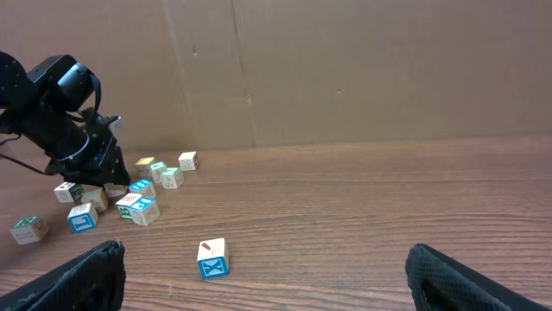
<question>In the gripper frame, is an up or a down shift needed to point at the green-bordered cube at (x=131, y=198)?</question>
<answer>down</answer>
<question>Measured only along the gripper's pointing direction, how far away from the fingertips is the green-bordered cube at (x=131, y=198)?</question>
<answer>~0.310 meters</answer>
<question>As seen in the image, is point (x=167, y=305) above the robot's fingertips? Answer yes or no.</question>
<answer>no</answer>
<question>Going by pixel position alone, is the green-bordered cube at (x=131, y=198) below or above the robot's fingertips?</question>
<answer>above</answer>
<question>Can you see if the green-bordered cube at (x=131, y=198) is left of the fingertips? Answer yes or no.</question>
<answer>yes</answer>
